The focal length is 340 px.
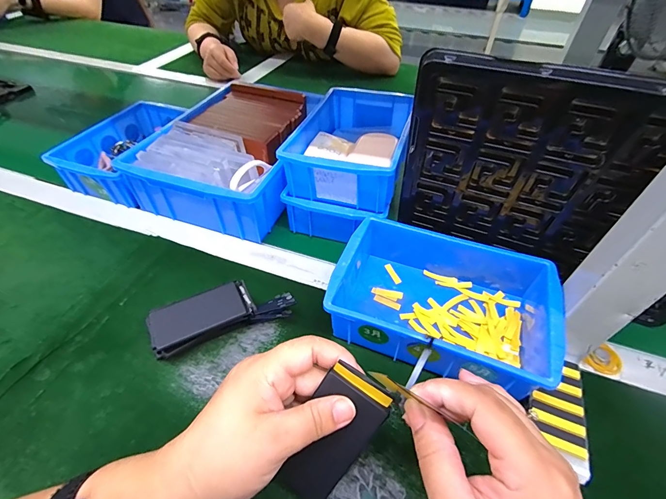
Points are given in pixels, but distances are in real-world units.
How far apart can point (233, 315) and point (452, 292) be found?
0.235 m

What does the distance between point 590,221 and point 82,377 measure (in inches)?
19.29

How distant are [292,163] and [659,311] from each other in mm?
409

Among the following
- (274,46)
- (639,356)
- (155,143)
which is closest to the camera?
(639,356)

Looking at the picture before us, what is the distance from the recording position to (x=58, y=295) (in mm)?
382

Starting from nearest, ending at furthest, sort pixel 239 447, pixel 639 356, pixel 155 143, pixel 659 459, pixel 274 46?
pixel 239 447 < pixel 659 459 < pixel 639 356 < pixel 155 143 < pixel 274 46

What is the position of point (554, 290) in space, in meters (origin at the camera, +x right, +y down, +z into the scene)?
(0.201, 0.037, 0.308)

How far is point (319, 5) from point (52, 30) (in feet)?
3.278

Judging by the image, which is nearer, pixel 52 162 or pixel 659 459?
pixel 659 459

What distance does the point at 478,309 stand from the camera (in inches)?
13.99

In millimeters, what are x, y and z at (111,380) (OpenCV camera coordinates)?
(-207, 122, 316)

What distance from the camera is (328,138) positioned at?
448 mm

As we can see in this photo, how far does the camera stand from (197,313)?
0.320 meters

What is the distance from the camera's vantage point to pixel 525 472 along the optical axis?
5.68 inches

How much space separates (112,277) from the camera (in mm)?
397

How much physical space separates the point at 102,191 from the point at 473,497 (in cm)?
55.2

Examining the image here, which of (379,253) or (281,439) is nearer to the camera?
(281,439)

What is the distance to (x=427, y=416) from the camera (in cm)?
18.1

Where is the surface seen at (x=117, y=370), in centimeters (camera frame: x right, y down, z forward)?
(-20.5, 11.5, 32.2)

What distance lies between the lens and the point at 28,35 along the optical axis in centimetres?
117.1

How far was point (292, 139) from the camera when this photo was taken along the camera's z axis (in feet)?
1.320

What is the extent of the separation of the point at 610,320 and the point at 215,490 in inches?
12.32

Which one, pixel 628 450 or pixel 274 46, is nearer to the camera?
pixel 628 450
